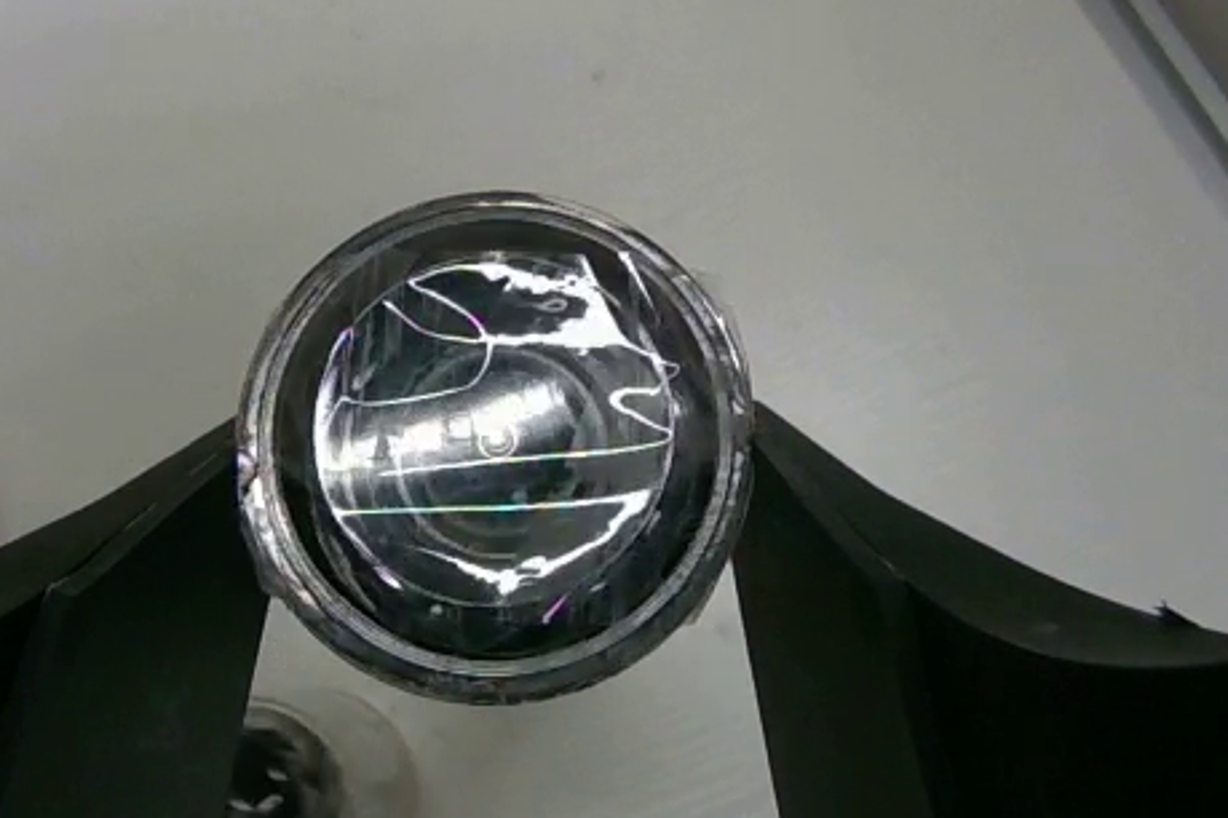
Before I do anything, I need to know how wide the held bottle at column 480, row 407 is. (Unit: centimetres) Answer in JSON.
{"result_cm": 6.1}
What's the z-distance of the held bottle at column 480, row 407 from the camera, in centimetres? Answer in JSON.
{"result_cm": 12.4}
